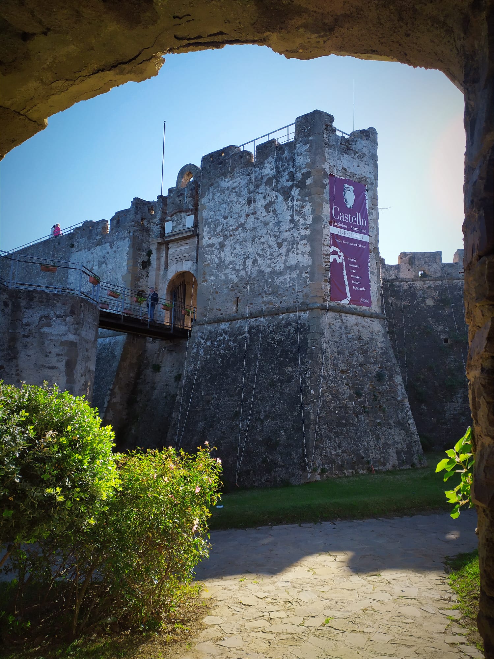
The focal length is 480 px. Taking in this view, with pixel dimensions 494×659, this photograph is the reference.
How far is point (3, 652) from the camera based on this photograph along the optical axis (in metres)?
3.58

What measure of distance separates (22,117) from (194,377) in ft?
37.8

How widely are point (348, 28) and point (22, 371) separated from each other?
9.17 meters

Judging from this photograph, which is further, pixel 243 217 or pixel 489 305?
pixel 243 217

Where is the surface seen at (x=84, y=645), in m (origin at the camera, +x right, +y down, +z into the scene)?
(-1.26, 2.44, 3.69)

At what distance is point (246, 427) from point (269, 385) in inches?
47.5

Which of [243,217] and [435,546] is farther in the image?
[243,217]

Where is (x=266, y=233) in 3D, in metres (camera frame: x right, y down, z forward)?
(0.57, -2.74, 13.66)

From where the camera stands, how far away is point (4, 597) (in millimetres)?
4355

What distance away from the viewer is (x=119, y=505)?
4047mm

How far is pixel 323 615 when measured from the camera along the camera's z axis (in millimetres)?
4211

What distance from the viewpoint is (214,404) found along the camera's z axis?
42.7 feet

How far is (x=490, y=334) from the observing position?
1993 mm

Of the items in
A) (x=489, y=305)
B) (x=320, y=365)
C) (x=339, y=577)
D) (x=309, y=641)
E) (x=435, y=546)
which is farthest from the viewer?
(x=320, y=365)

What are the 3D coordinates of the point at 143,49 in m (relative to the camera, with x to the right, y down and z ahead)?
(-0.57, -1.54, 2.63)

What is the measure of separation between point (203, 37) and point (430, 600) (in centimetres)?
485

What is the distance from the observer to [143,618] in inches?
158

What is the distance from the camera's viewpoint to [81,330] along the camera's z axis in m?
10.7

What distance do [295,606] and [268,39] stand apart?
15.0 feet

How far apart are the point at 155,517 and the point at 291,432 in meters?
7.33

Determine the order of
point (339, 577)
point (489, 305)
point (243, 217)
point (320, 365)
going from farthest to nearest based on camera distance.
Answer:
point (243, 217), point (320, 365), point (339, 577), point (489, 305)

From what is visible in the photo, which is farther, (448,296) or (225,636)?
(448,296)

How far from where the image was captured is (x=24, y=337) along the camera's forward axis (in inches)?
390
